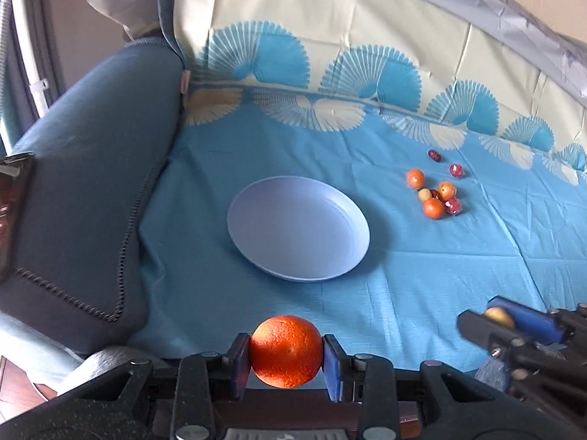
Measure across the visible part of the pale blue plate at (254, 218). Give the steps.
Real size ~ 19.7 cm
Edge pixels: (227, 211), (368, 247)
Size in the image = sqrt((368 - 227)**2 + (247 - 211)**2) = 146 px
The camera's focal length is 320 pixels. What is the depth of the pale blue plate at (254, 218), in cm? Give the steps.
Distance from the camera = focal length * real size / size in the image = 320 * 19.7 / 146 = 43.2 cm
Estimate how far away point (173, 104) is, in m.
0.550
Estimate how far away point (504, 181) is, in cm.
63.4
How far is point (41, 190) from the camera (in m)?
0.235
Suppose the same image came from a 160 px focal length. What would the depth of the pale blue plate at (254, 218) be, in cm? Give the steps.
Distance from the camera = focal length * real size / size in the image = 160 * 19.7 / 146 = 21.6 cm
